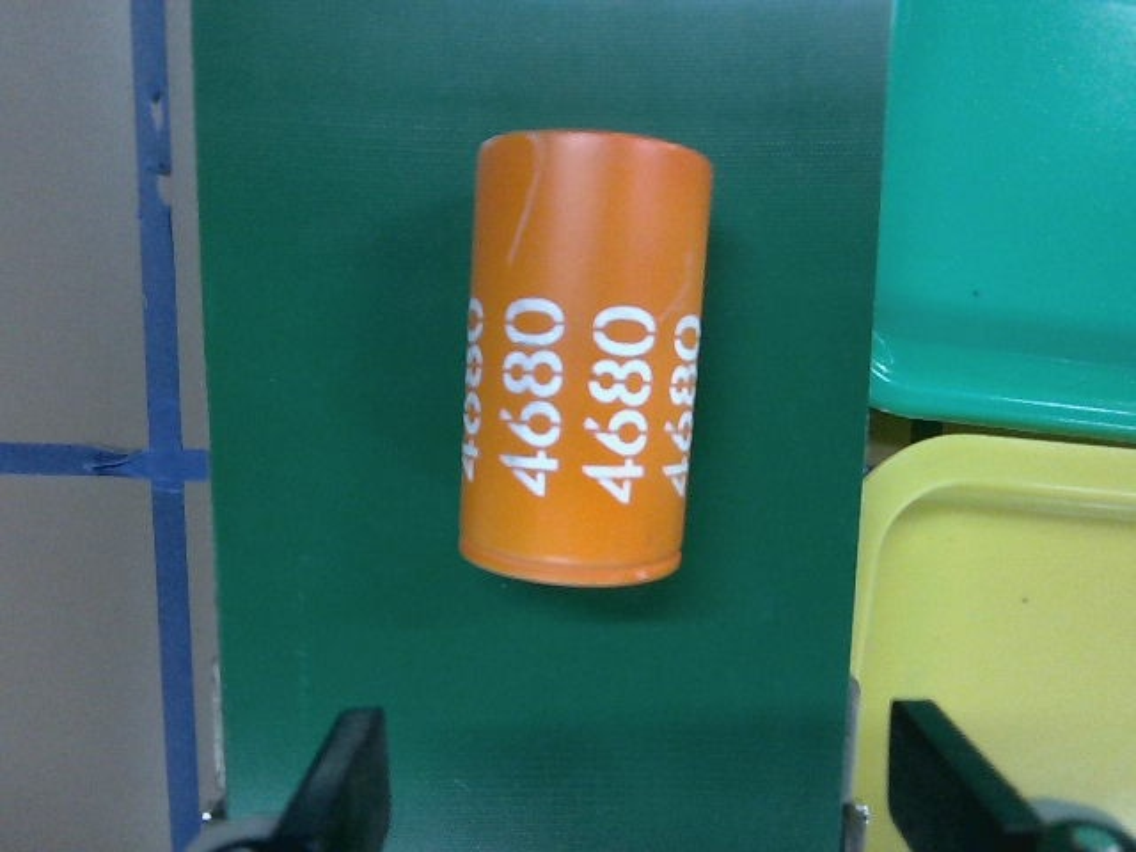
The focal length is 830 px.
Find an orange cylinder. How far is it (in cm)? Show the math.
Location: (593, 220)
Opposite edges: (567, 585), (597, 131)
Size in the image = sqrt((597 - 567)^2 + (585 - 131)^2) = 455 px
True size: about 7.9 cm
Distance = focal length * true size / size in the image = 830 * 7.9 / 455 = 14.4 cm
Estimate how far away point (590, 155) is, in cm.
14.0
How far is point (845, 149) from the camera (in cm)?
17.9
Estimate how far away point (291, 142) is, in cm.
17.7
